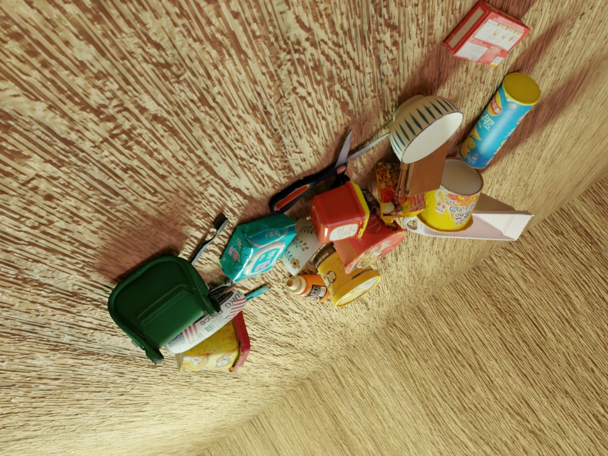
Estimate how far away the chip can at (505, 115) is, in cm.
111.6
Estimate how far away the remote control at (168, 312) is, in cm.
99.0
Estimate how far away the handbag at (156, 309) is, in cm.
82.9
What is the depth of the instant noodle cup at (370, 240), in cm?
110.4
